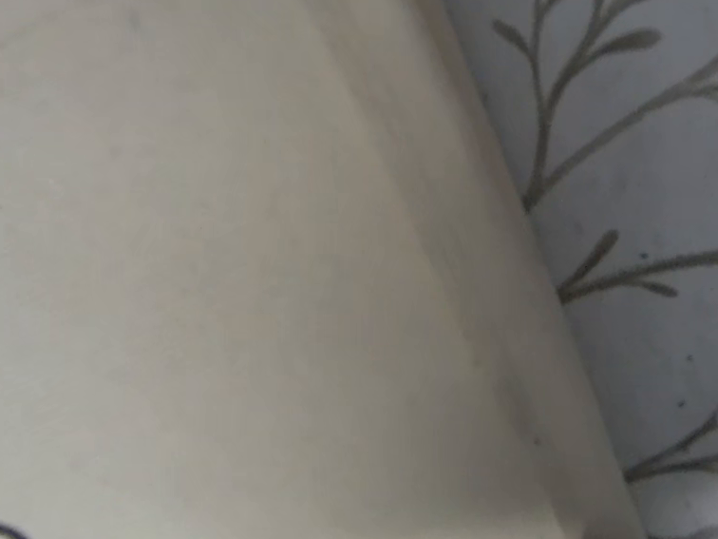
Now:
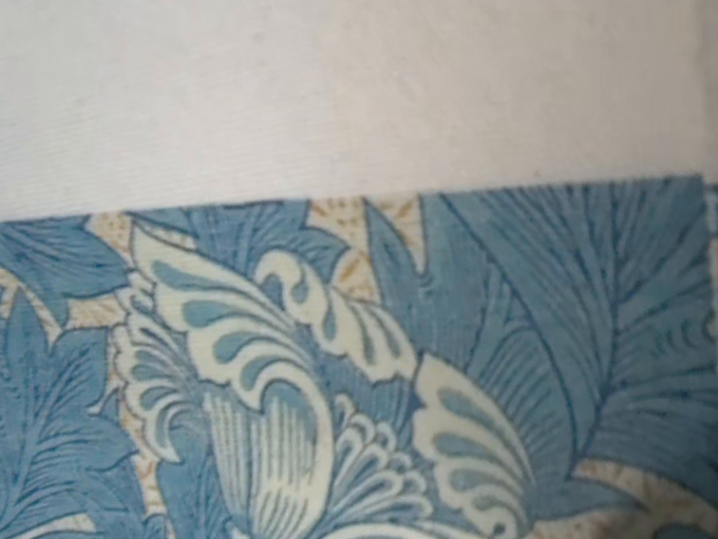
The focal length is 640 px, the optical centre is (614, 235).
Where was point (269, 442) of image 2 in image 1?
out of view
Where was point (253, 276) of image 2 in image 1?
out of view
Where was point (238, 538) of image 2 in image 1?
out of view
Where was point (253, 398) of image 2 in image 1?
out of view
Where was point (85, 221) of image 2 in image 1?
out of view
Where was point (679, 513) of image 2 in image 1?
out of view
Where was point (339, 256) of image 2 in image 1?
out of view
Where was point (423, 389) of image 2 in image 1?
out of view
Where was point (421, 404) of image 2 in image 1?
out of view
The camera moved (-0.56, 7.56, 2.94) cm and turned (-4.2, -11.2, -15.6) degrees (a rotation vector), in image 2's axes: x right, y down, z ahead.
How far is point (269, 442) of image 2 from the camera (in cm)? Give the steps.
Match in image 1: out of view, so can't triangulate
Depth ~ 11.4 cm
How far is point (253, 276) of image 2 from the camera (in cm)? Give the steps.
Match in image 1: out of view, so can't triangulate
Depth ~ 10.4 cm
